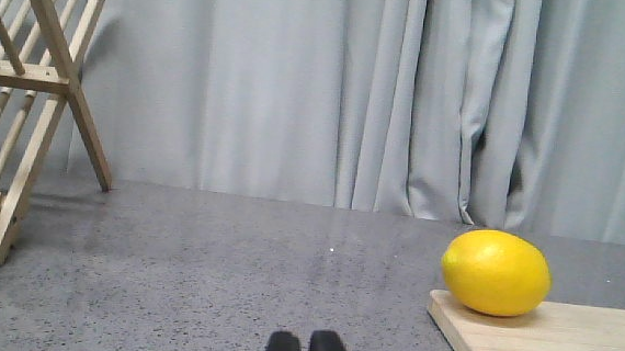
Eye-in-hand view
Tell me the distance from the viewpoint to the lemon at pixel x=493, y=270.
38.8 centimetres
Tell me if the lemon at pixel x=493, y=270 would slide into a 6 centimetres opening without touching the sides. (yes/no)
No
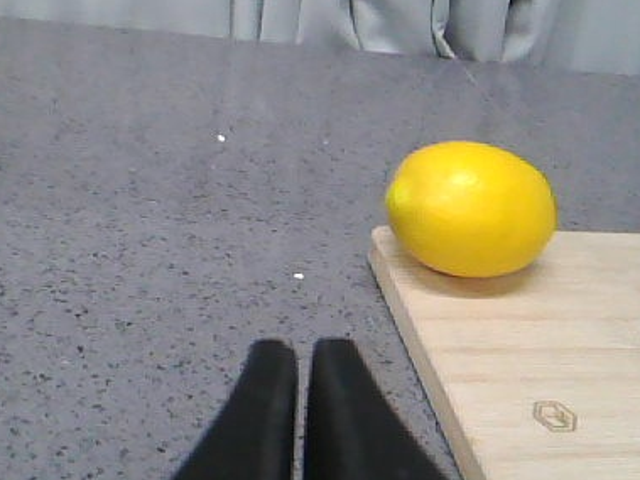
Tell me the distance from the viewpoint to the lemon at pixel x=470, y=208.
36.6 centimetres
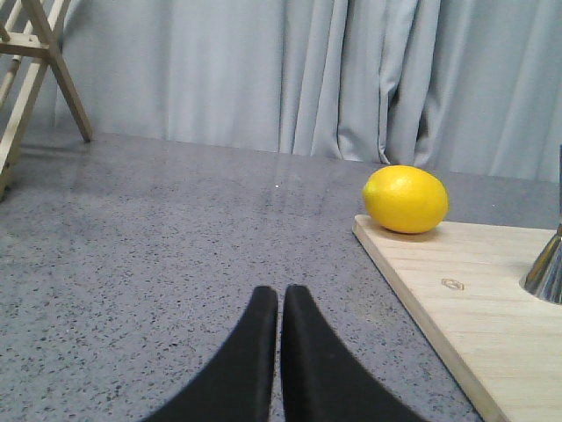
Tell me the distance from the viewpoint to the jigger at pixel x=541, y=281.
33.7 centimetres
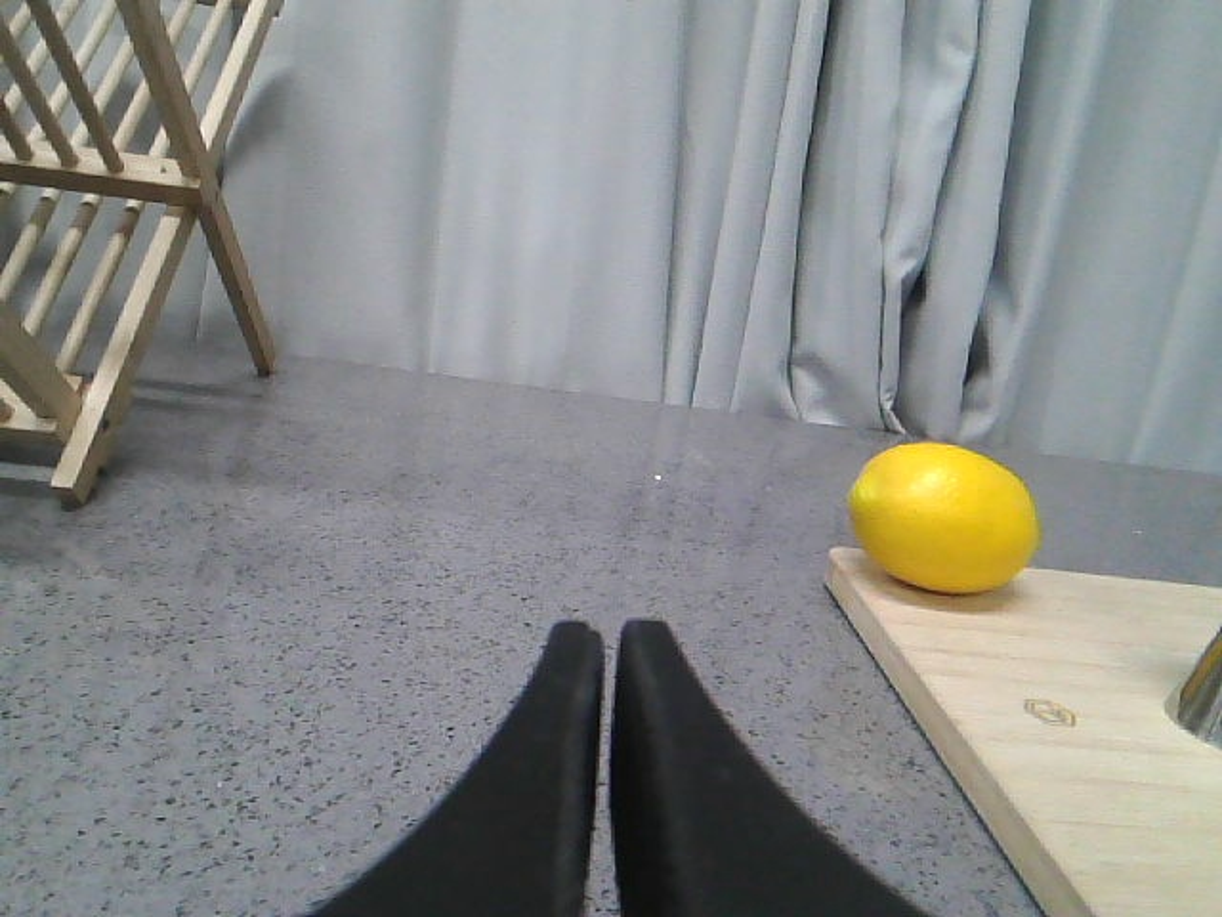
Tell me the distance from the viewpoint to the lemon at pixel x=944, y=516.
38.8 centimetres
